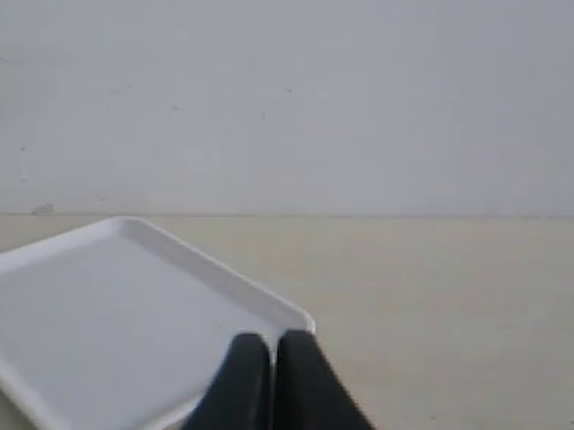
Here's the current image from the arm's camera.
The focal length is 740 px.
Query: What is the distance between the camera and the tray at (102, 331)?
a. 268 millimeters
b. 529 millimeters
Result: b
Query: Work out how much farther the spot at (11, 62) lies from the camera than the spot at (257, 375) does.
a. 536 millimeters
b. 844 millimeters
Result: a
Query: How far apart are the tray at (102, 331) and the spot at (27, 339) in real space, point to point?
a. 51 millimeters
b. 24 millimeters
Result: a
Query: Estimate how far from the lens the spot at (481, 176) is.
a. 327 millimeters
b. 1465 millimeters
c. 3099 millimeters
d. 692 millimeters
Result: d
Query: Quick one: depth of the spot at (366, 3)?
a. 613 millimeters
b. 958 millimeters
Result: a
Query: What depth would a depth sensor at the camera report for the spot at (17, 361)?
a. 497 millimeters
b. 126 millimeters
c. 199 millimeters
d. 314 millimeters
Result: a
